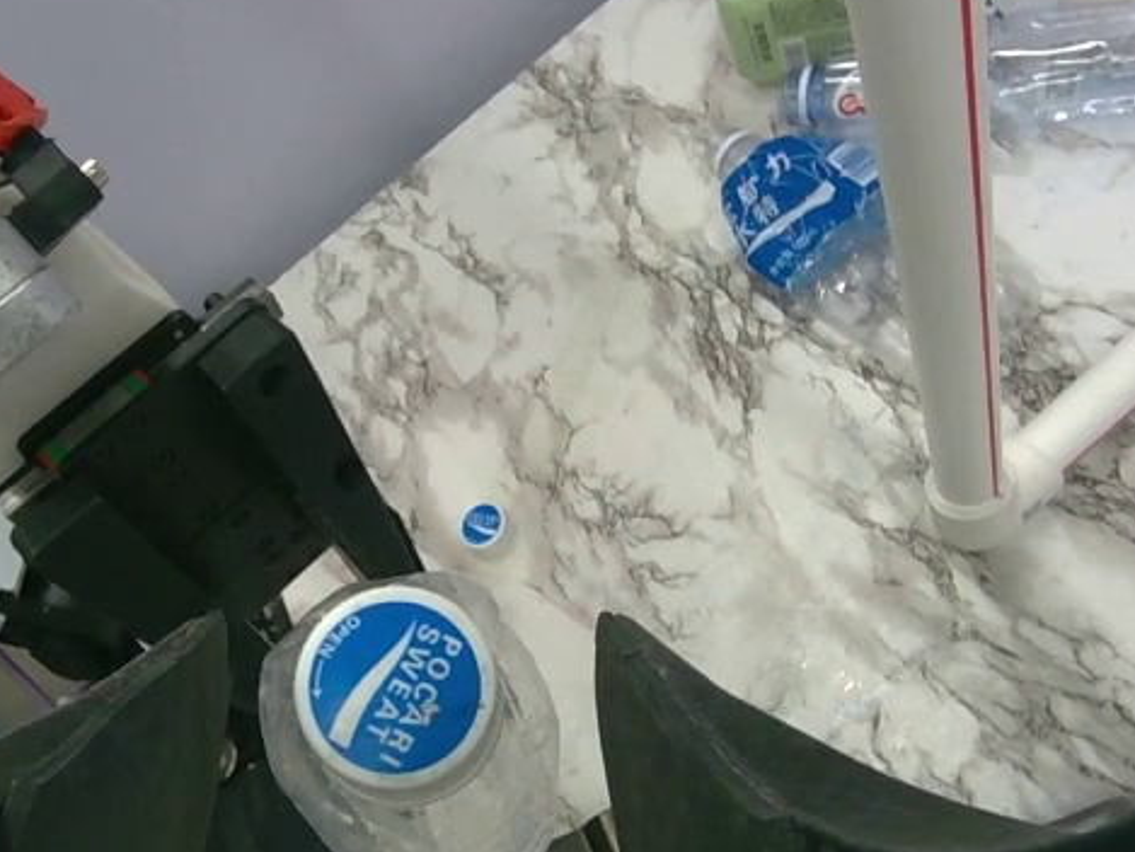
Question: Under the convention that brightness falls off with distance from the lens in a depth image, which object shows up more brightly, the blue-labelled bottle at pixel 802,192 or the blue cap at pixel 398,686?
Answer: the blue cap

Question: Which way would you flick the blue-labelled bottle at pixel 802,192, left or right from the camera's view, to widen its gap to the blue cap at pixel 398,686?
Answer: right

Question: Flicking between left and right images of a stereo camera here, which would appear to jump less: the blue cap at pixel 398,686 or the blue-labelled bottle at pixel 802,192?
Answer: the blue-labelled bottle

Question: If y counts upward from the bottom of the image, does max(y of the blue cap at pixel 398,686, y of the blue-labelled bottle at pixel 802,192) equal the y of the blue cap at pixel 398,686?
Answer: no

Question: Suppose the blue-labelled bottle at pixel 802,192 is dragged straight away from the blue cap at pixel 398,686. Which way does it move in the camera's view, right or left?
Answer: right

